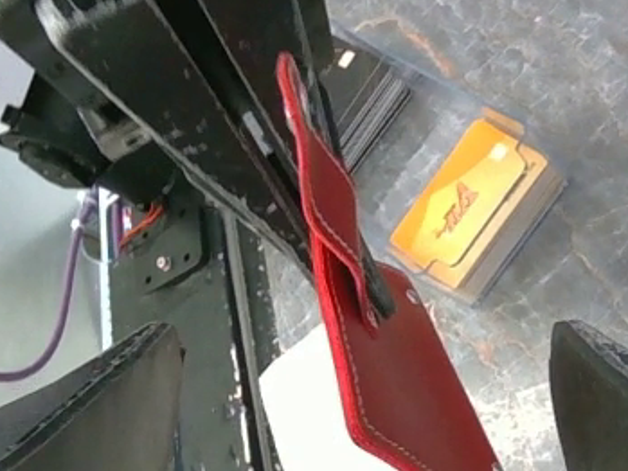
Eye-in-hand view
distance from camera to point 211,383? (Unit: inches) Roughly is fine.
About 21 in
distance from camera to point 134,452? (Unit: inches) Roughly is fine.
About 5 in
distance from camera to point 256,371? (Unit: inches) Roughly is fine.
About 20 in
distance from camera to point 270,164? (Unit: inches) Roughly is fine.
About 8 in
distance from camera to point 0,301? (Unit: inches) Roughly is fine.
About 29 in
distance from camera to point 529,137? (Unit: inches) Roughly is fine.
About 17 in
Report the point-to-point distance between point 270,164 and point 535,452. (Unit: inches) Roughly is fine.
About 10 in
